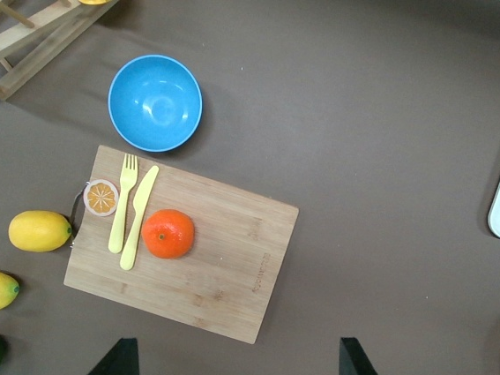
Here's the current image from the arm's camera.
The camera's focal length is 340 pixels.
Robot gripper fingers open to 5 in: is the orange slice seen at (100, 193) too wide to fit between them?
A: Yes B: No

B

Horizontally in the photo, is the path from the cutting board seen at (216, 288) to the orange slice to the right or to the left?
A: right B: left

B

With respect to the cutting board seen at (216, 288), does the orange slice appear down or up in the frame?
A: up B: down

A

